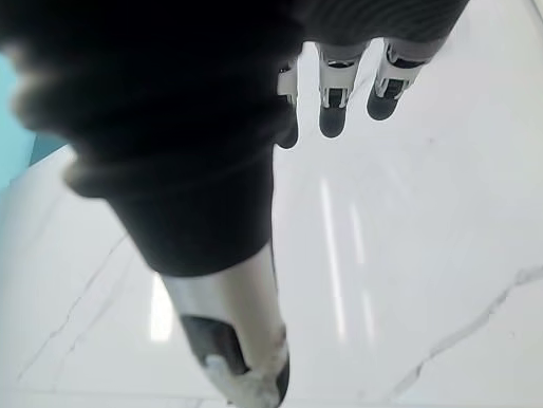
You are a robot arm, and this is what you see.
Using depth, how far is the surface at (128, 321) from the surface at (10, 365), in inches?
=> 23.8 in
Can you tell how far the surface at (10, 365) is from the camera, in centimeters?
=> 98.4 cm
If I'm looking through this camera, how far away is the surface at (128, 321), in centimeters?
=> 72.8 cm
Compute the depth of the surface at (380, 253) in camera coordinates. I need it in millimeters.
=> 512 mm
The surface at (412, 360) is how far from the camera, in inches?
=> 17.2 in
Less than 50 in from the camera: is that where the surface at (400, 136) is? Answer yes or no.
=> Yes
